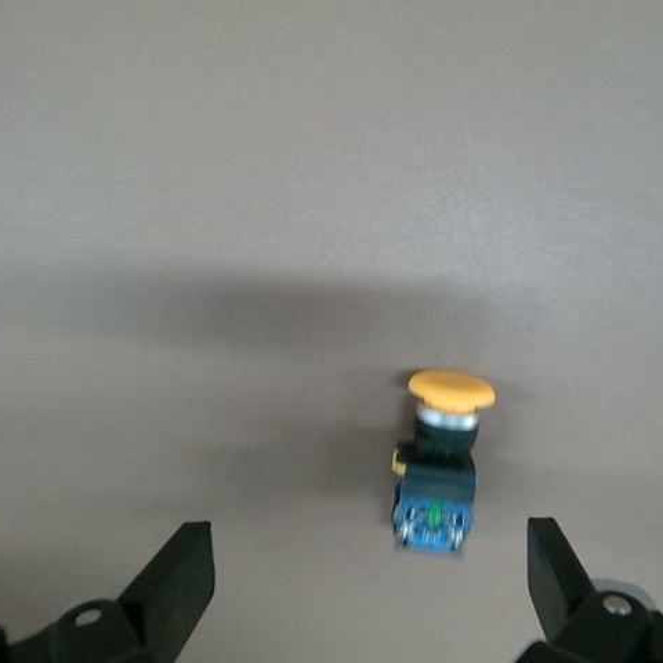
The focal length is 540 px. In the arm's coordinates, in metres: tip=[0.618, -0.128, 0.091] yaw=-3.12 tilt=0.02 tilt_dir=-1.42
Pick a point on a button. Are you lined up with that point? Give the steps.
Button: pixel (441, 463)
Going straight down, the gripper lands at: (381, 438)
Error right in the picture ≈ 0.027 m
Error up in the picture ≈ -0.006 m
Picture right, in the arm's axes = (cos(yaw), sin(yaw)) = (cos(-3.12), sin(-3.12)) = (-1.000, -0.022)
Picture up, in the arm's axes = (-sin(yaw), cos(yaw)) = (0.022, -1.000)
Move = error right × picture right + error up × picture up = 0.027 × (-1.000, -0.022) + (-0.006) × (0.022, -1.000) = (-0.027, 0.005) m
Target = tip + move = (0.618, -0.128) + (-0.027, 0.005) = (0.591, -0.123) m
Distance to move = √((-0.027)² + 0.005²) = 0.027 m
Lined up (within 0.02 m)? 0.027 ≥ 0.02, so no
